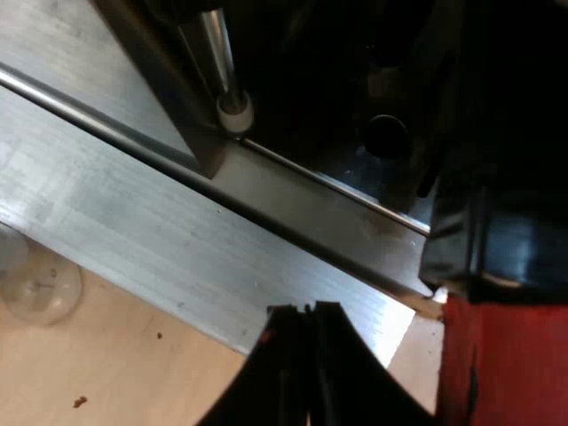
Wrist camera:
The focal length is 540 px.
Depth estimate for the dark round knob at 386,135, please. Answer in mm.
226 mm
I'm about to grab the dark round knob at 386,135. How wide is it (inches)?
0.8 in
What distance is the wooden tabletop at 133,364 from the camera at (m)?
0.264 m
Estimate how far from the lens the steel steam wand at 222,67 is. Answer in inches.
6.1 in
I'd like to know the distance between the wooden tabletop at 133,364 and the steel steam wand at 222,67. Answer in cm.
16.6 cm
